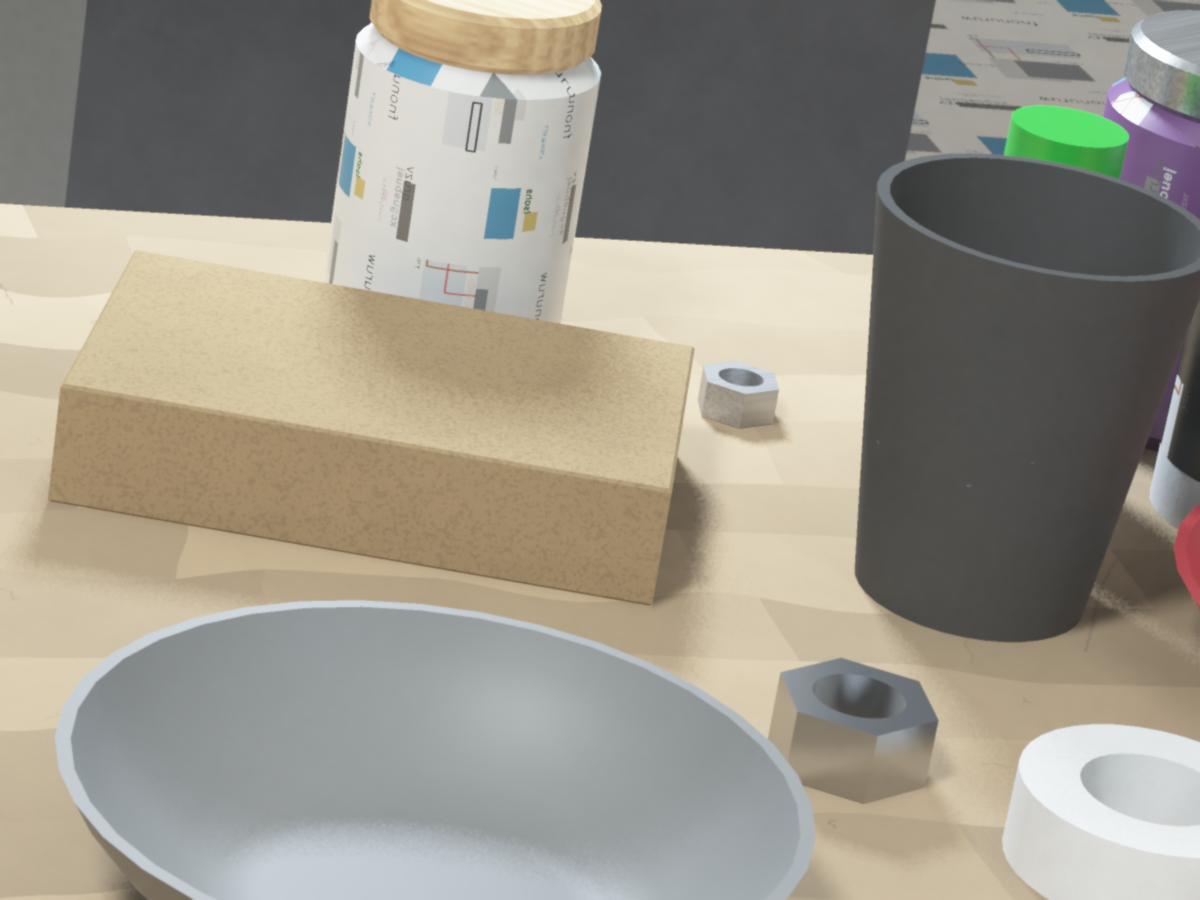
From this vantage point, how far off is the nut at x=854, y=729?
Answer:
34.9 inches
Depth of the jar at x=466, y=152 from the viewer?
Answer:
40.8 inches
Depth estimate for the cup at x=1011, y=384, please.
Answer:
37.1 inches
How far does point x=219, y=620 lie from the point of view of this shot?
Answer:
33.4 inches
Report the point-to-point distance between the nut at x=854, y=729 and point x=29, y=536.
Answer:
8.0 inches
